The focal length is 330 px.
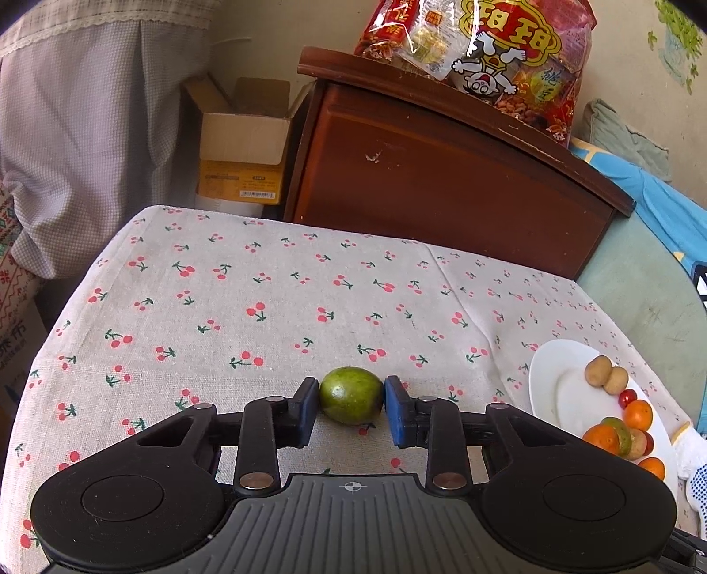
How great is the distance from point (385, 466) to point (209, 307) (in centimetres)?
14.1

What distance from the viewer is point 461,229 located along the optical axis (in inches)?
14.65

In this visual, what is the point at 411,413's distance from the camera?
104mm

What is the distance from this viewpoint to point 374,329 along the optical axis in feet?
0.744

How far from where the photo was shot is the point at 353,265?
0.279 m

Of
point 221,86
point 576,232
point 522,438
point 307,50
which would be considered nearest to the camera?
point 522,438

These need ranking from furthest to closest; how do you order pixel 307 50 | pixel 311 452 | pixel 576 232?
1. pixel 576 232
2. pixel 307 50
3. pixel 311 452

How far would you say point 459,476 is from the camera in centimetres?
6.2

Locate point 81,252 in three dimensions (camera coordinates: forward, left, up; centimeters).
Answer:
(28.4, 31.9, 6.2)

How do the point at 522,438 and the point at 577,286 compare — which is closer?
the point at 522,438

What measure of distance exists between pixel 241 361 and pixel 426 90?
0.915ft

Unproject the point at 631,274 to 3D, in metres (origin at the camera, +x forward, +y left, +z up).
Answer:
(0.355, -0.406, 0.046)

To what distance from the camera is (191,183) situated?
43.4 centimetres

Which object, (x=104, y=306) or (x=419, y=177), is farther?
(x=419, y=177)

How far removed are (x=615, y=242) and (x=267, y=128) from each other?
0.543m

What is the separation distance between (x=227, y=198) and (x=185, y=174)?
7.7cm

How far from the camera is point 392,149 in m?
0.309

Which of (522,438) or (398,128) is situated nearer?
(522,438)

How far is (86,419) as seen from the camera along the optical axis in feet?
0.368

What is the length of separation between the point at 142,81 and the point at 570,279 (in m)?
0.671

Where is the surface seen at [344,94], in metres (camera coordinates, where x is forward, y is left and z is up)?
(0.269, 0.010, 0.202)

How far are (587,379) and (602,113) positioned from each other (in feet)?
2.083

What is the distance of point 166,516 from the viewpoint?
0.145ft
